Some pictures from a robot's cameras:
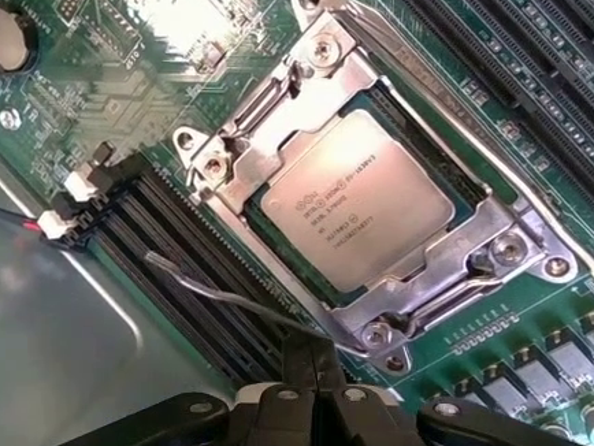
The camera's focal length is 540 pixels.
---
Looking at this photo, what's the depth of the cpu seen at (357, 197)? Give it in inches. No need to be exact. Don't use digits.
Six inches
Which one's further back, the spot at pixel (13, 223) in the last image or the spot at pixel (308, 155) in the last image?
The spot at pixel (13, 223) in the last image
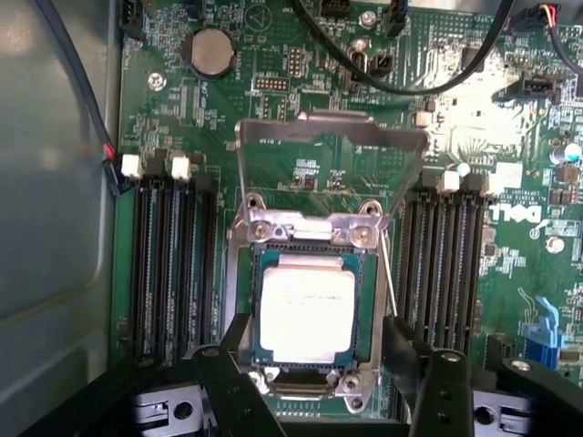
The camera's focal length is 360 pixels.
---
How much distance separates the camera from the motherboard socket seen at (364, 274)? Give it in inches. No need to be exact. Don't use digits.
Seven inches
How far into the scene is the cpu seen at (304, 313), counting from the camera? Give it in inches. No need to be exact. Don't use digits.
Six inches
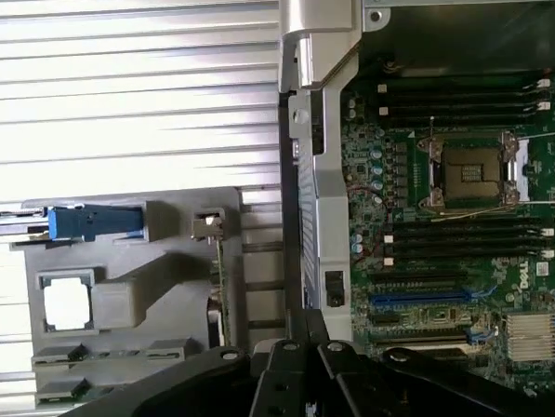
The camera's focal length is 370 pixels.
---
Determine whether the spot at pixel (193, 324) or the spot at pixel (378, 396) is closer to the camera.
The spot at pixel (378, 396)
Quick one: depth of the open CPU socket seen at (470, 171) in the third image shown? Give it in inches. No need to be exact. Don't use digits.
Fourteen inches
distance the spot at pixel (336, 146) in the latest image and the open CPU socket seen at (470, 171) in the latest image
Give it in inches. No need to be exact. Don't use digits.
Eight inches
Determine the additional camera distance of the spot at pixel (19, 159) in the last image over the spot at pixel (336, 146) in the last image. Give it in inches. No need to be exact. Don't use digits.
Six inches
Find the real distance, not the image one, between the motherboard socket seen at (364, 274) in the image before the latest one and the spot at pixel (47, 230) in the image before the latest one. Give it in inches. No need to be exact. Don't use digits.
Five inches
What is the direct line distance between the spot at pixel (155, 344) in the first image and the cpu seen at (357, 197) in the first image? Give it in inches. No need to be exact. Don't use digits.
Four inches
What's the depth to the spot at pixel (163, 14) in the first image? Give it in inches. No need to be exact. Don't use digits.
Six inches
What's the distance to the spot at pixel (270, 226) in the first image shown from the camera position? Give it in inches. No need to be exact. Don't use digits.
Seven inches
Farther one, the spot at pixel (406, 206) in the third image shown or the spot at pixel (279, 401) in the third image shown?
The spot at pixel (406, 206) in the third image shown
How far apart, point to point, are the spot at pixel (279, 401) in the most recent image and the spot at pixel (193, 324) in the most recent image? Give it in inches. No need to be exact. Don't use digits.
Twelve inches
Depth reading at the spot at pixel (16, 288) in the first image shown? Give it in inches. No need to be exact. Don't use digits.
Seven inches
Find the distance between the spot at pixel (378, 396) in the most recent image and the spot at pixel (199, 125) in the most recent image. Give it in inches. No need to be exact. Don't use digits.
Thirteen inches
